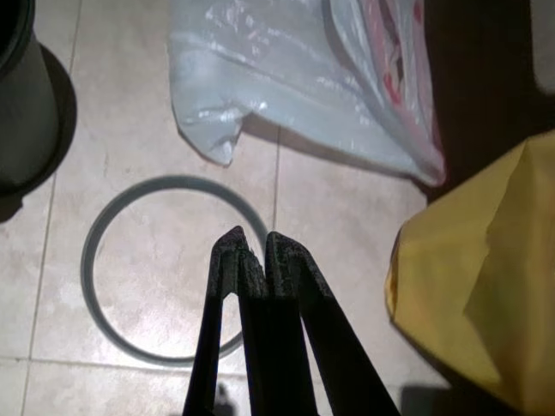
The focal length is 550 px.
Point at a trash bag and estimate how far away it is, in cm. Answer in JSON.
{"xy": [296, 38], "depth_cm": 72.9}
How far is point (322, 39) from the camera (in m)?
0.729
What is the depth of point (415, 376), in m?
0.709
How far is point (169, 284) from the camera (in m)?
0.710
